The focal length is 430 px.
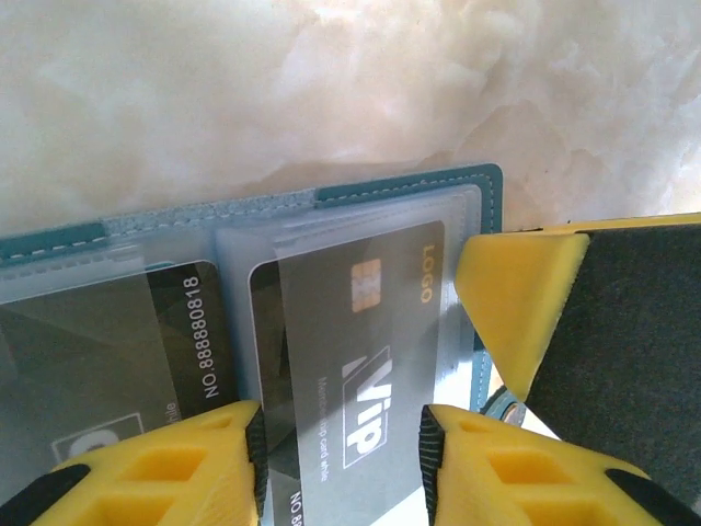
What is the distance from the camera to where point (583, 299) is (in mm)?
76

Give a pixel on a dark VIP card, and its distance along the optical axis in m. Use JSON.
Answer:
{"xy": [362, 340], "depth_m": 0.103}

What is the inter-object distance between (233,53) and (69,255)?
49 millimetres

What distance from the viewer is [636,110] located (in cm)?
15.1

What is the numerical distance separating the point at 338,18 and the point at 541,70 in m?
0.07

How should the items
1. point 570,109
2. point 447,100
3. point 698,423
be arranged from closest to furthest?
1. point 698,423
2. point 447,100
3. point 570,109

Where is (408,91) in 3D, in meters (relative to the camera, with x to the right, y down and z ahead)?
(0.016, -0.043, 0.104)

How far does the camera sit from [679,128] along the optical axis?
0.547 feet

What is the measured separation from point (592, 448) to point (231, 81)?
97mm

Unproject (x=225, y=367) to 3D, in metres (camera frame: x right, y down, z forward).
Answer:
(-0.025, 0.021, 0.091)

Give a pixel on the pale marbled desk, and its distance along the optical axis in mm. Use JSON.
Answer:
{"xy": [329, 88], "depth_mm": 95}

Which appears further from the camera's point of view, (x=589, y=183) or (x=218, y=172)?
(x=589, y=183)

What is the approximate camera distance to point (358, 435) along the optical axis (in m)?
0.11

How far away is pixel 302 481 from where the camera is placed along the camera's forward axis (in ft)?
0.34

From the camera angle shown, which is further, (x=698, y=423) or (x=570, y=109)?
(x=570, y=109)

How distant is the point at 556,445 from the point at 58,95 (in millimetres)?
102

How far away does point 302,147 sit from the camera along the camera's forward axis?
0.10 m

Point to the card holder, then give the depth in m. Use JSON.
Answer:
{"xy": [411, 189], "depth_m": 0.111}

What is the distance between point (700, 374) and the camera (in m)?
0.07

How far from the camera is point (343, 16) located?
9.2cm
